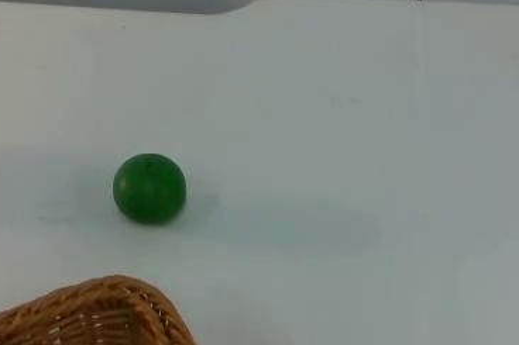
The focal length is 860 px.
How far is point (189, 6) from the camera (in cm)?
69.5
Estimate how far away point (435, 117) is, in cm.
59.9
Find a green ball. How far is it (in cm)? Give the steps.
Position in the image: (151, 185)
Edge pixels: (113, 188), (185, 188)
Span in pixels = 185 − 113 = 72 px
Actual span ≈ 4.3 cm
Distance = focal length × actual span / span in pixels = 860 × 4.3 / 72 = 51.4 cm
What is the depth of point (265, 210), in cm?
55.0
